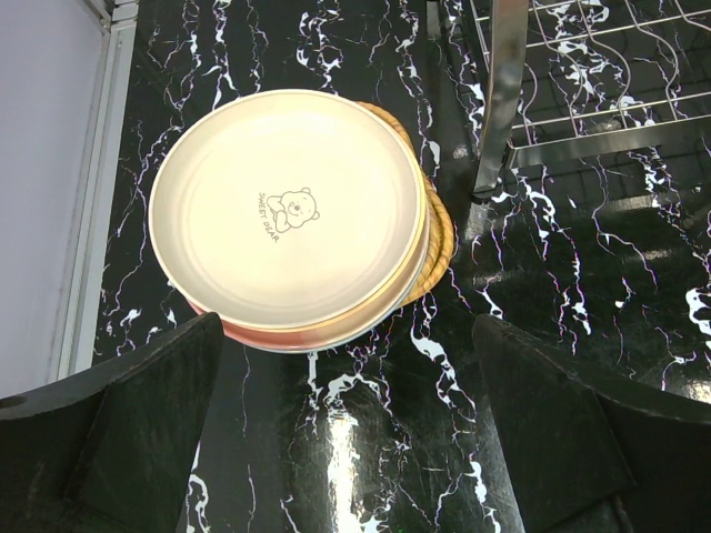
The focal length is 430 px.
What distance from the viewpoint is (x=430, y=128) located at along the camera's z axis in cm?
42.7

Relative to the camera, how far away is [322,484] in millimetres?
343

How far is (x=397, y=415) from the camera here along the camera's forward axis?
13.78 inches

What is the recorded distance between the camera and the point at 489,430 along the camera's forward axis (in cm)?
33.6

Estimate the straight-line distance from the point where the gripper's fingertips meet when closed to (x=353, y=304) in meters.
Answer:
0.14

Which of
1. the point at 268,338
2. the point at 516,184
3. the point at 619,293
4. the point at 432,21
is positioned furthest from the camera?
the point at 432,21

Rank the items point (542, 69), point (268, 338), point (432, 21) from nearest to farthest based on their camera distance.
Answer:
point (268, 338), point (542, 69), point (432, 21)

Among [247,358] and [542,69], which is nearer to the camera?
[247,358]

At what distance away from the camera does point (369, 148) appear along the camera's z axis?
13.25 inches

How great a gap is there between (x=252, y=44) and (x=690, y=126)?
438 mm

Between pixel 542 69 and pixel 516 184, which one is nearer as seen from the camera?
pixel 516 184

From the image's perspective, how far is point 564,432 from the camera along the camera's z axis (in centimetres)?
8.9

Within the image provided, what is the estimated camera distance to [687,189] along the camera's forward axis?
368 mm

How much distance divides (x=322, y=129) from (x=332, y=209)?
6.9 centimetres

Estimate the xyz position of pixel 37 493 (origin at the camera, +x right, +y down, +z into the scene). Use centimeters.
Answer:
(-4.8, 3.3, 6.4)

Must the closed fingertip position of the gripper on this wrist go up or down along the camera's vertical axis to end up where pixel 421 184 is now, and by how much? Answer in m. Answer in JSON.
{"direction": "up", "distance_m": 0.082}

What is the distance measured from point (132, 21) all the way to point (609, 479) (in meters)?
0.69

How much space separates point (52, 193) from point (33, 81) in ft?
0.41

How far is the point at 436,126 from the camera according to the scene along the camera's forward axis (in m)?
0.43

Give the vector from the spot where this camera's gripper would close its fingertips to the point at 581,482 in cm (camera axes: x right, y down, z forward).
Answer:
(4.5, 2.2, -6.7)

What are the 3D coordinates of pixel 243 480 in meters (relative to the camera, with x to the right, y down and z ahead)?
(-0.093, 0.173, 0.354)

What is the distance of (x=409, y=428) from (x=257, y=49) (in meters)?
0.44

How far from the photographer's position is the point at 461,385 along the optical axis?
349mm

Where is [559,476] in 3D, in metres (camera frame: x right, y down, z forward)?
(0.043, 0.044, 0.092)

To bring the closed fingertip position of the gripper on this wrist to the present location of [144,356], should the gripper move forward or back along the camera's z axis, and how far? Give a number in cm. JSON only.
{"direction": "back", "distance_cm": 4.8}

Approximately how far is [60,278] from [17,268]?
4.1 centimetres

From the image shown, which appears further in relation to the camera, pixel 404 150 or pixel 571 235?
pixel 571 235
